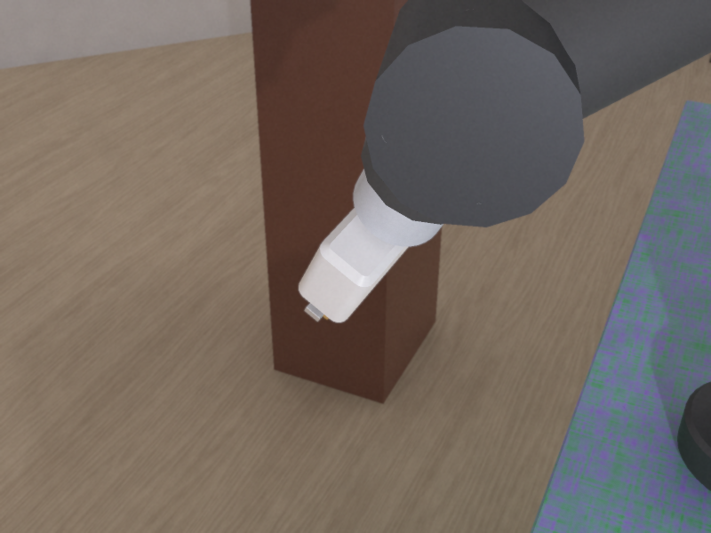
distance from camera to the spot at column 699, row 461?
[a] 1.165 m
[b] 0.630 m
b
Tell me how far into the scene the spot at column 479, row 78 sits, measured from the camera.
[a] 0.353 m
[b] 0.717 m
a
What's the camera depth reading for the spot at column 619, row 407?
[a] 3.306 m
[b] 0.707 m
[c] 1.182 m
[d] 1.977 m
b
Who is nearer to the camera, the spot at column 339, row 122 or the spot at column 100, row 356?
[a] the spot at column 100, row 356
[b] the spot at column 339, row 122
b
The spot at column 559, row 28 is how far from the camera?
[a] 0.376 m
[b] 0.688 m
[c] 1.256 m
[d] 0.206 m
a
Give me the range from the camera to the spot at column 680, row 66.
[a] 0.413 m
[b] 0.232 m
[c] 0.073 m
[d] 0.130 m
a
